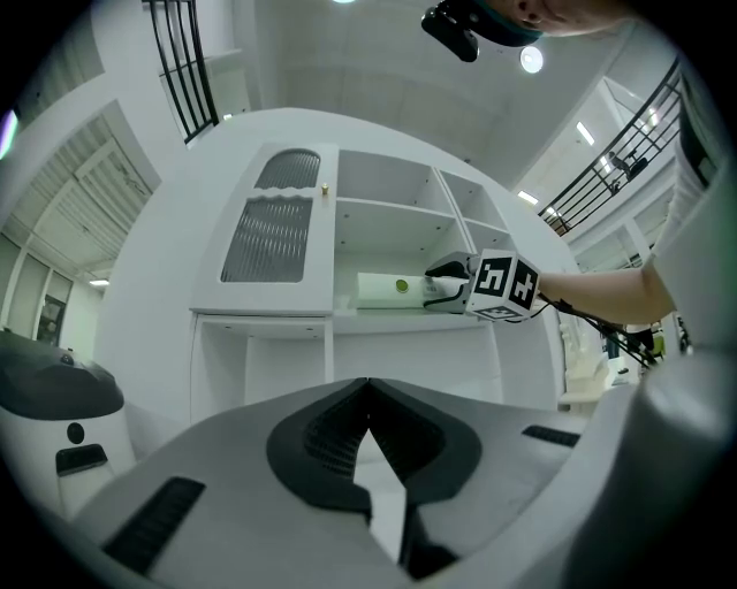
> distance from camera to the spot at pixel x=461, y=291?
28.2 centimeters.
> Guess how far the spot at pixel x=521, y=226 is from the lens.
106.2 centimeters.
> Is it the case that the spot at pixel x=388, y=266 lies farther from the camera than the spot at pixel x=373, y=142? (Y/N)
N.
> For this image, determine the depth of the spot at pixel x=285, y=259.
33.5 centimeters.
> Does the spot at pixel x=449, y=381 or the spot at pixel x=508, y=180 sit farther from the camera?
The spot at pixel x=508, y=180.
